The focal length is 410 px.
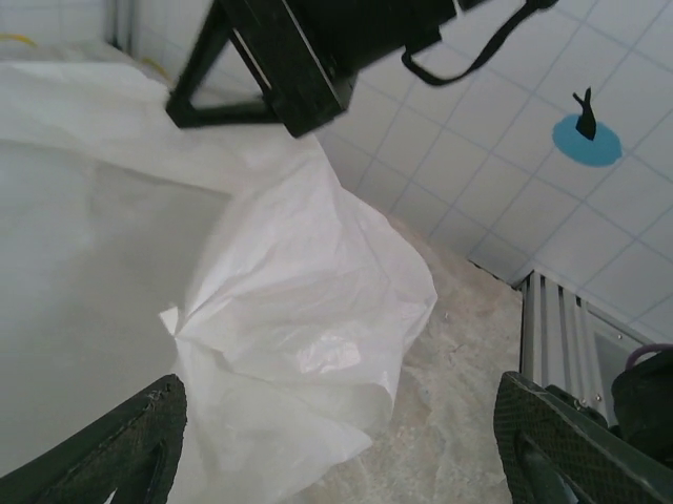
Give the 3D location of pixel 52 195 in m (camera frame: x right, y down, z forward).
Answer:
(-0.253, -0.052, 0.364)

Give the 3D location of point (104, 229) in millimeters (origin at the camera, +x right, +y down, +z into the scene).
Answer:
(-203, -22, 360)

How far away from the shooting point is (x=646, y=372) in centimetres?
29.7

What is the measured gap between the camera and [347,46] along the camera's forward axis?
0.608 ft

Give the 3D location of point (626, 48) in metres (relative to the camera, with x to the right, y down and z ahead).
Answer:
(0.314, -0.221, 0.439)

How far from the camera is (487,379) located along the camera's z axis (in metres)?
0.410

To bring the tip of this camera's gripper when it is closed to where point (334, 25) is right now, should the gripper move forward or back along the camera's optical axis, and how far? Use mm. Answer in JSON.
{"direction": "forward", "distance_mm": 83}

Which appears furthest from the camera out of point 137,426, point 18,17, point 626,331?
point 626,331

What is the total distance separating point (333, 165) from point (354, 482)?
0.459 meters

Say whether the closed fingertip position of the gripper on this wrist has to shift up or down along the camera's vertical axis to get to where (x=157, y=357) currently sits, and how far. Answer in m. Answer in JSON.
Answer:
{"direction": "down", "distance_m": 0.042}

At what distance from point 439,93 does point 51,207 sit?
453mm

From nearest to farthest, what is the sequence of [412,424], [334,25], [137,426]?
1. [137,426]
2. [334,25]
3. [412,424]

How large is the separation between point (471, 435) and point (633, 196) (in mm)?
374

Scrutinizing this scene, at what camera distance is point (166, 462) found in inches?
3.37

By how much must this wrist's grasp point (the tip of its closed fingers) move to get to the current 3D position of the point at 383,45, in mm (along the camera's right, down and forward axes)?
(20, -127, 90)

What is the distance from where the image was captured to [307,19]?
0.566ft

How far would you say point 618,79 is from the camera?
1.491ft

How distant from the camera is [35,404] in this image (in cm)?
24.7

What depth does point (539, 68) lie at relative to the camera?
47.8 cm

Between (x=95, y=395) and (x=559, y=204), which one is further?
(x=559, y=204)

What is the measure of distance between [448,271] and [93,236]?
1.278 feet

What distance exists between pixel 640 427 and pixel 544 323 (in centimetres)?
25.5

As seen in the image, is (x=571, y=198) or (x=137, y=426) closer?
(x=137, y=426)

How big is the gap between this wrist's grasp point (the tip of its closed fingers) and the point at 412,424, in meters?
0.275

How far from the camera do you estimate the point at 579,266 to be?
0.578 metres

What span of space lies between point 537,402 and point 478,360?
0.375 meters
